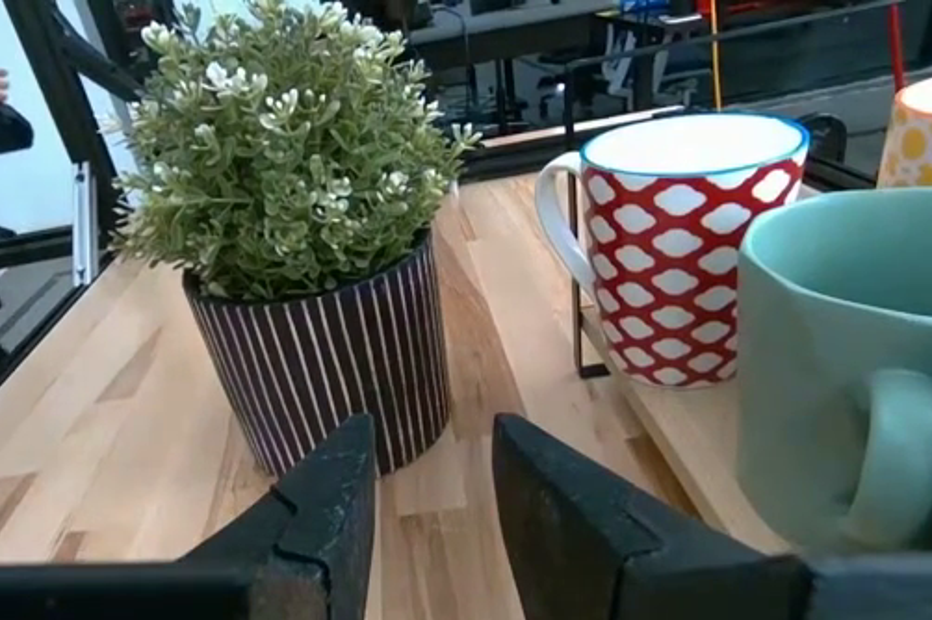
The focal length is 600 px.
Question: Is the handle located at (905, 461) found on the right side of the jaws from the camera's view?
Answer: yep

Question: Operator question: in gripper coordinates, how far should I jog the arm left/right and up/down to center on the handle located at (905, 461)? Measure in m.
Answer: It's 0.116 m right and 0.024 m down in the gripper's frame.

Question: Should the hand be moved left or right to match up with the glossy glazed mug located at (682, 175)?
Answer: Looks like right.

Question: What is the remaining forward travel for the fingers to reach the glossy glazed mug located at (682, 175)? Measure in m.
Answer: Around 0.132 m to go.

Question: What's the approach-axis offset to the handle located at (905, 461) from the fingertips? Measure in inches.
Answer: 1.2 in along the approach axis.

